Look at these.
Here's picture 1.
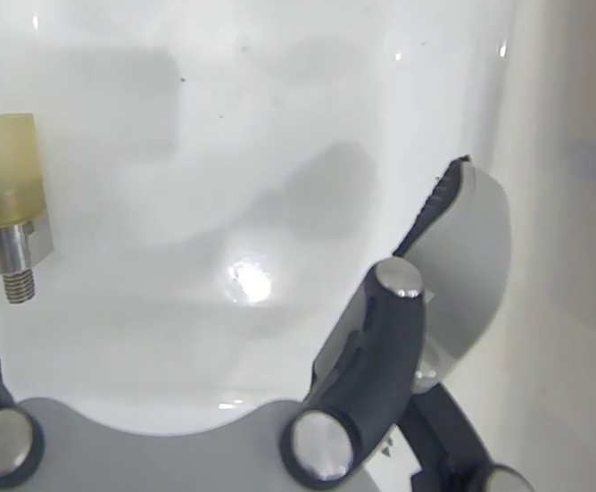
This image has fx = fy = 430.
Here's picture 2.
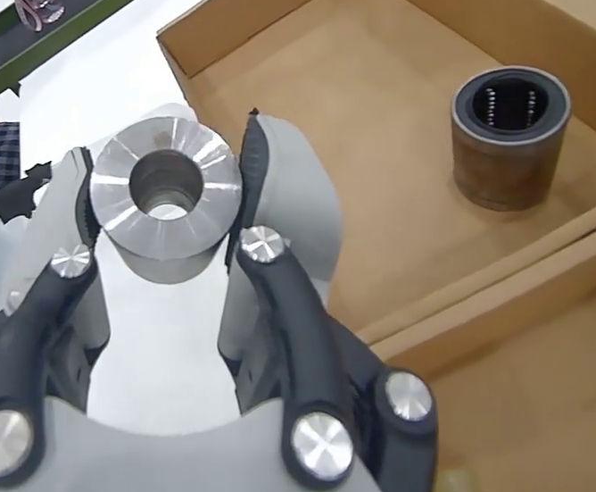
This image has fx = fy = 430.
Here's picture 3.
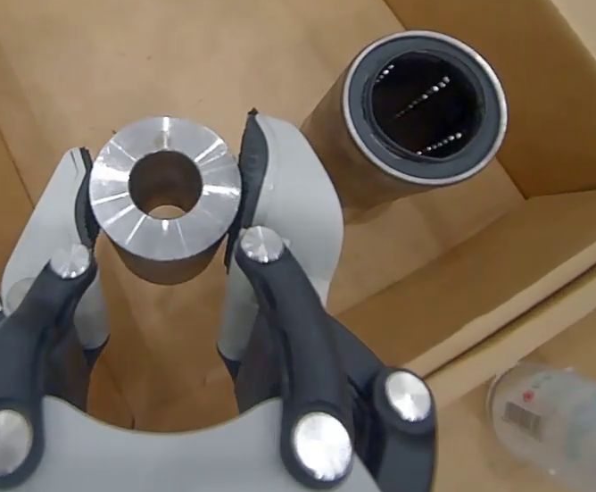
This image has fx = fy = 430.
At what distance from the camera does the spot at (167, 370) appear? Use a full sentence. The image puts the spot at (167, 370) at a depth of 0.188 metres.
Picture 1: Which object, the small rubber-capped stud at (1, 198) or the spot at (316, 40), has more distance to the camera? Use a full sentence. When the small rubber-capped stud at (1, 198) and the spot at (316, 40) are compared by camera distance, the farther is the spot at (316, 40).
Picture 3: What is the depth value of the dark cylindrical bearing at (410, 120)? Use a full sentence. The estimated depth of the dark cylindrical bearing at (410, 120) from the camera is 0.170 metres.
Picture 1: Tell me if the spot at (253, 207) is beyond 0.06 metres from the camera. yes
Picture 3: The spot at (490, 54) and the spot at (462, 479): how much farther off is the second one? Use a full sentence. Along the optical axis, the spot at (462, 479) is offset behind the spot at (490, 54) by 0.031 metres.
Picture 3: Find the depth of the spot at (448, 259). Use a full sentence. The spot at (448, 259) is at a depth of 0.206 metres.
